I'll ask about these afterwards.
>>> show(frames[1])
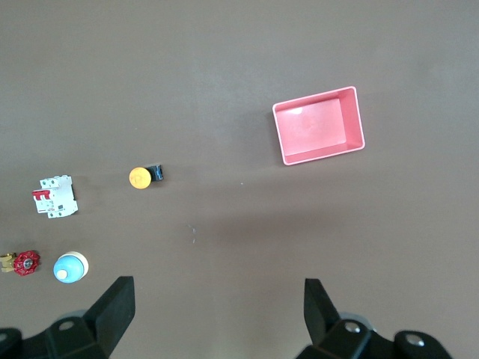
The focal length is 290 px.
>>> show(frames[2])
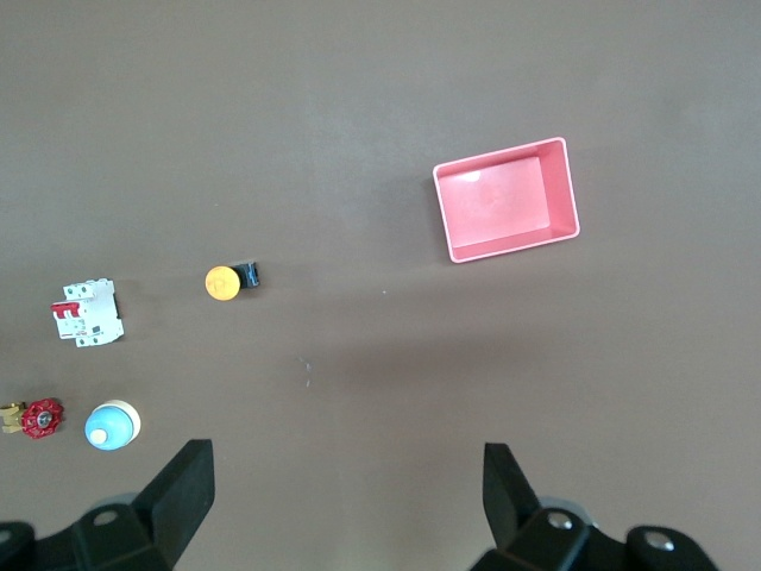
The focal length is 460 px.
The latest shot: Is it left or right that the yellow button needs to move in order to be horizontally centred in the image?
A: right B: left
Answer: A
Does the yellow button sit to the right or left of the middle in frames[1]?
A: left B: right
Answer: A
